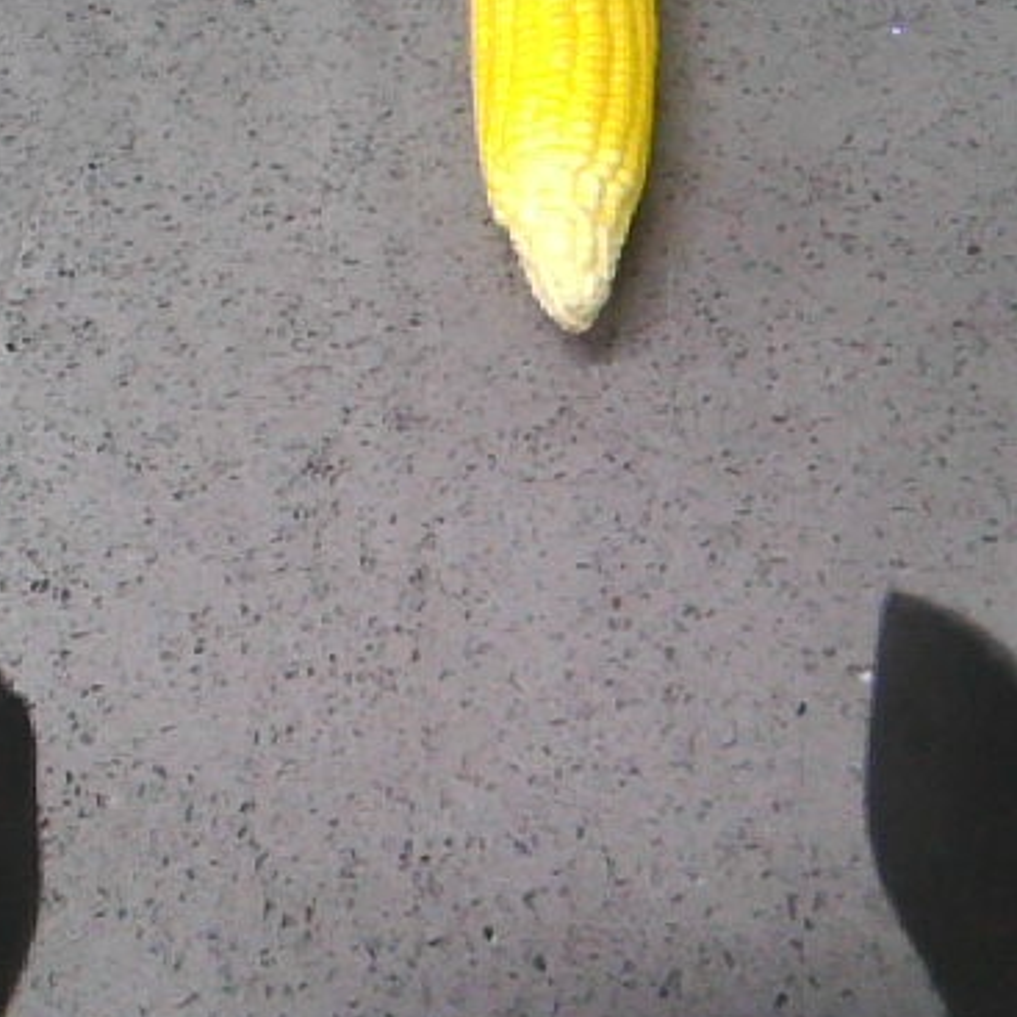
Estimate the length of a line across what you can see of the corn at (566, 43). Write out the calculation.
True size ≈ 4.4 cm
Edge pixels: (472, 47), (655, 41)
Apparent size = √((655 − 472)² + (47 − 41)²) = 183 px
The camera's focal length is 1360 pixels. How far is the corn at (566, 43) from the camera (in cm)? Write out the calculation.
Distance = focal length × true size ÷ apparent size = 1360 × 4.4 ÷ 183 = 32.7 cm
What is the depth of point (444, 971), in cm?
24.2
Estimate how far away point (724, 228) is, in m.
0.343
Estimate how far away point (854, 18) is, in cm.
38.7
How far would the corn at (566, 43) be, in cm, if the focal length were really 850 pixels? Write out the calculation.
Distance = focal length × true size ÷ apparent size = 850 × 4.4 ÷ 183 = 20.4 cm
